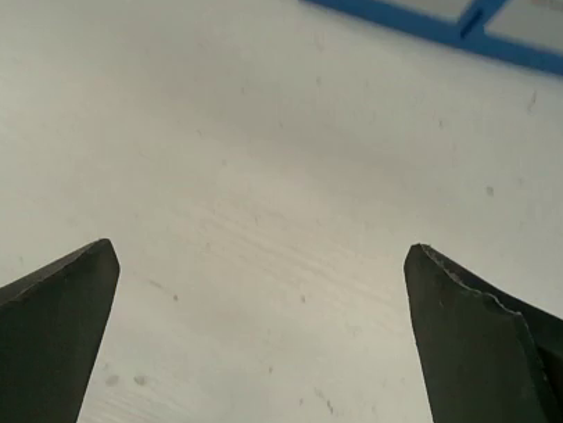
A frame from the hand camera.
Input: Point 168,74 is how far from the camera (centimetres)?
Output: approx. 33.8 cm
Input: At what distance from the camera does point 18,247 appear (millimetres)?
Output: approx. 312 mm
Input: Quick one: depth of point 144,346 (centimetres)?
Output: approx. 30.8 cm
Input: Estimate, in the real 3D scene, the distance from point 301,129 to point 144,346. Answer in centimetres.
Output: approx. 15.8 cm
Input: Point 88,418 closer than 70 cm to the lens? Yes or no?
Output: yes
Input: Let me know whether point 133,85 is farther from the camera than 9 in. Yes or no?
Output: yes
